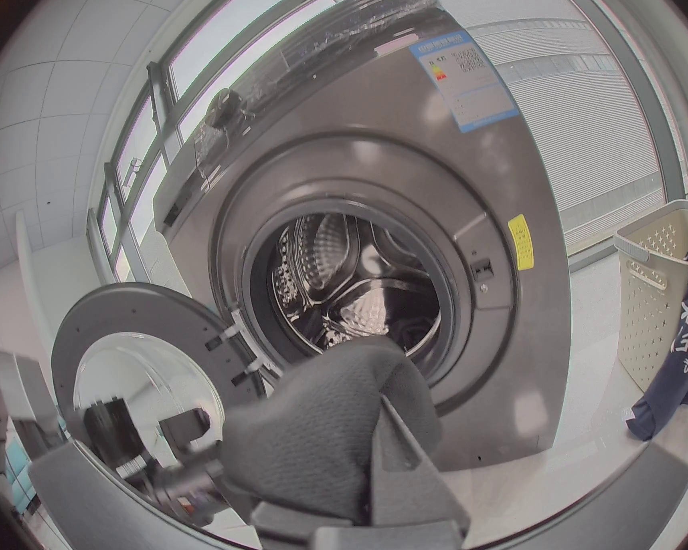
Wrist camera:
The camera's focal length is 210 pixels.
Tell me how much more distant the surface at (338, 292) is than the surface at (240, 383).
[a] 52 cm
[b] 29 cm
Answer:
b
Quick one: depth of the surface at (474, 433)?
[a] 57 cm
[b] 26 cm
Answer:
b
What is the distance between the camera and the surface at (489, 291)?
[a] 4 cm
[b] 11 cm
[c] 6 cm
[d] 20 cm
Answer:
d
